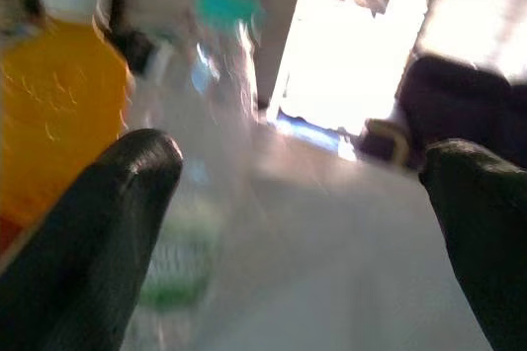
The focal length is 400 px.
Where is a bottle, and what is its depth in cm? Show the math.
Pixel: (63, 76)
Endpoints: (2, 109), (122, 111)
Size in the image = √((122 − 2)² + (111 − 109)²) = 120 px
Real size ≈ 5.6 cm
Distance = focal length × real size ÷ size in the image = 400 × 5.6 ÷ 120 = 18.7 cm
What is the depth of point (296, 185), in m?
0.474
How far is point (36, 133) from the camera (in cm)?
19.3
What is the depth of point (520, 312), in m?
0.068
